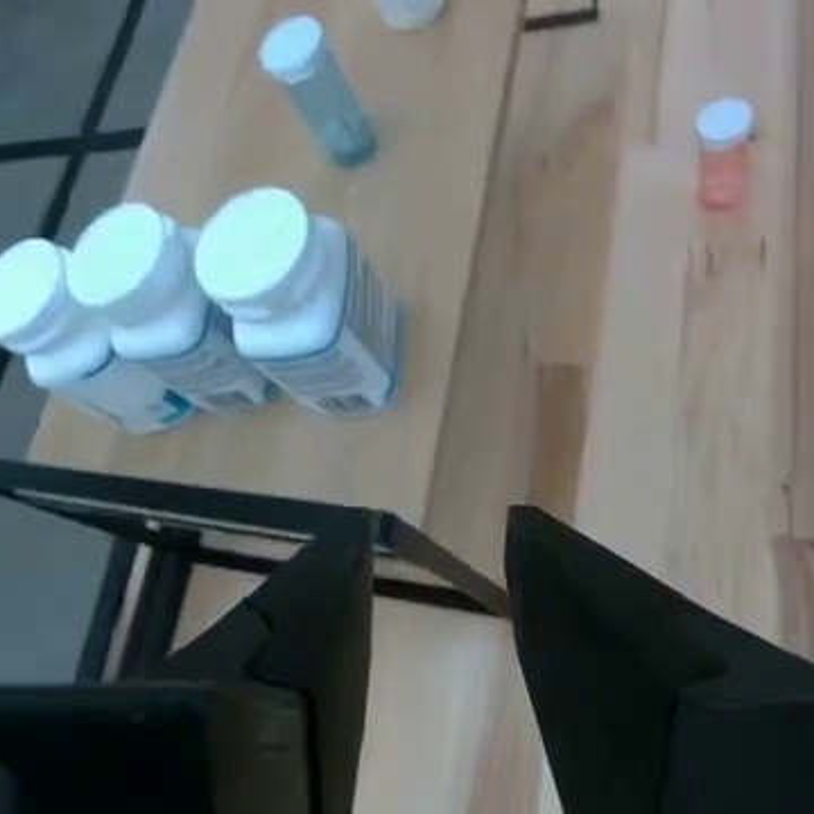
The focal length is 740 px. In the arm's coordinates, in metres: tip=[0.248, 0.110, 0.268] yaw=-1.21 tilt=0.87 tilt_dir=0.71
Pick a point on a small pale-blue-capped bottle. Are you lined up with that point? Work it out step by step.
Small pale-blue-capped bottle: at (299, 59)
Going straight down, the gripper lands at: (611, 696)
Gap right in the picture ≈ -0.064 m
Gap up in the picture ≈ 0.209 m
Picture right, in the arm's axes = (cos(yaw), sin(yaw)) = (cos(-1.21), sin(-1.21)) = (0.353, -0.936)
Picture up, in the arm's axes = (-sin(yaw), cos(yaw)) = (0.936, 0.353)
Move = gap right × picture right + gap up × picture up = -0.064 × (0.353, -0.936) + 0.209 × (0.936, 0.353) = (0.173, 0.134) m
Target = tip + move = (0.248, 0.110) + (0.173, 0.134) = (0.421, 0.244) m
Distance to move = √(0.173² + 0.134²) = 0.219 m
Lined up (within 0.02 m)? 0.219 ≥ 0.02, so no
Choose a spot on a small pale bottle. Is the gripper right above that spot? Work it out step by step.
Small pale bottle: at (726, 116)
Going straight down, the gripper lands at: (611, 696)
Gap right in the picture ≈ 0.099 m
Gap up in the picture ≈ 0.262 m
Picture right, in the arm's axes = (cos(yaw), sin(yaw)) = (cos(-1.21), sin(-1.21)) = (0.353, -0.936)
Picture up, in the arm's axes = (-sin(yaw), cos(yaw)) = (0.936, 0.353)
Move = gap right × picture right + gap up × picture up = 0.099 × (0.353, -0.936) + 0.262 × (0.936, 0.353) = (0.280, 0.000) m
Target = tip + move = (0.248, 0.110) + (0.280, 0.000) = (0.528, 0.110) m
Distance to move = √(0.280² + 0.000²) = 0.280 m
Lined up (within 0.02 m)? 0.280 ≥ 0.02, so no
